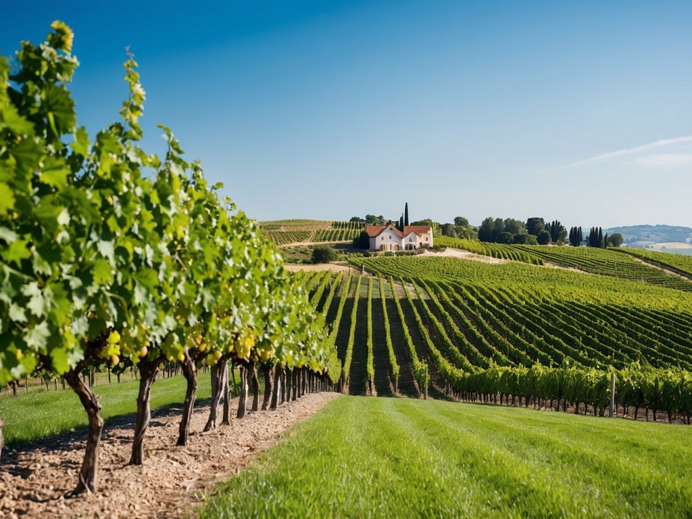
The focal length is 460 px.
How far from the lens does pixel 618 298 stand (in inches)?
2206

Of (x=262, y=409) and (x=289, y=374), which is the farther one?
(x=289, y=374)

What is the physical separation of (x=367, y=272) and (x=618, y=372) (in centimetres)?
5412

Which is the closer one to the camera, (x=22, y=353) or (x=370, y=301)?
(x=22, y=353)

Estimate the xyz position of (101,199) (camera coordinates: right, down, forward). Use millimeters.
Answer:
(-2268, -562, 4343)

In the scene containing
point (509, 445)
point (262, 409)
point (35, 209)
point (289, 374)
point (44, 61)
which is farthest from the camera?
point (289, 374)

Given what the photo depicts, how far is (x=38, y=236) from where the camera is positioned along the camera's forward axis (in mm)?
3188

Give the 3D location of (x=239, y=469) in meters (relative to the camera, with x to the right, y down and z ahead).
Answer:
(-1.42, 2.81, 6.19)

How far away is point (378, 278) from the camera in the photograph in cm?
7337

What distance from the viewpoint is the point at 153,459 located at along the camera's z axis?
663cm

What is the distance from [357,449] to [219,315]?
3.09 metres

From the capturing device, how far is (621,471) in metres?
5.33

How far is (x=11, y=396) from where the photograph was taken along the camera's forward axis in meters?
23.5

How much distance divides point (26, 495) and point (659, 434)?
11557mm

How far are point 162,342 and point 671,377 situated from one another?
26610 millimetres

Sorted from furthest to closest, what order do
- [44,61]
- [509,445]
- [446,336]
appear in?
[446,336], [509,445], [44,61]

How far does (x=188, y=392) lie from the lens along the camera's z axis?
26.7 feet

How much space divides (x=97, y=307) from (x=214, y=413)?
21.2ft

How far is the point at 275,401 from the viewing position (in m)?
16.6

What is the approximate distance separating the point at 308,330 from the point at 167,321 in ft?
36.7

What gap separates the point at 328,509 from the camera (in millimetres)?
4030

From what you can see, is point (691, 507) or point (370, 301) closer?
point (691, 507)

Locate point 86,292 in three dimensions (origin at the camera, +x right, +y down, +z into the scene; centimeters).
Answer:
(-205, 27, 370)
